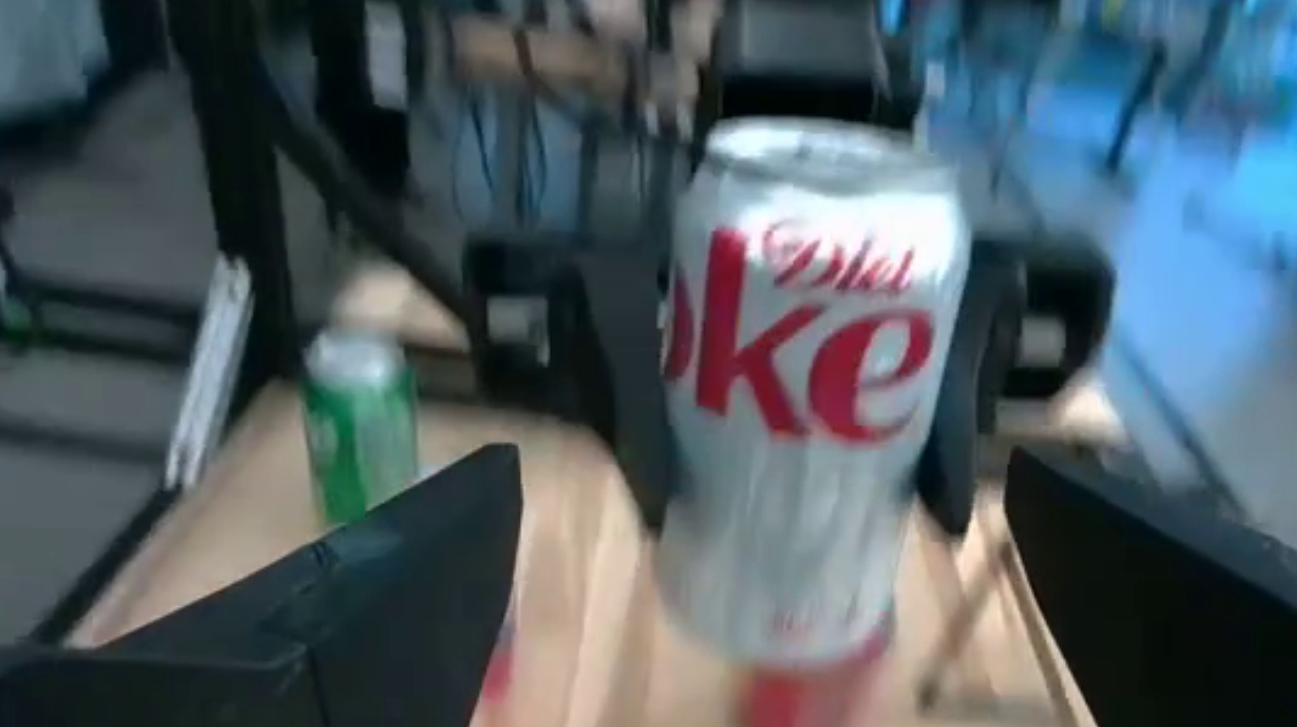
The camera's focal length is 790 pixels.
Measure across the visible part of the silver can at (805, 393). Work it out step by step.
True size ≈ 5.8 cm
Opposite edges: (664, 379), (933, 406)
Size in pixels = √((933 - 664)² + (406 - 379)²) = 270 px
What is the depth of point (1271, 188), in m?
3.91
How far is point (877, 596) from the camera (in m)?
0.19
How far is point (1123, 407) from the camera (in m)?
2.40
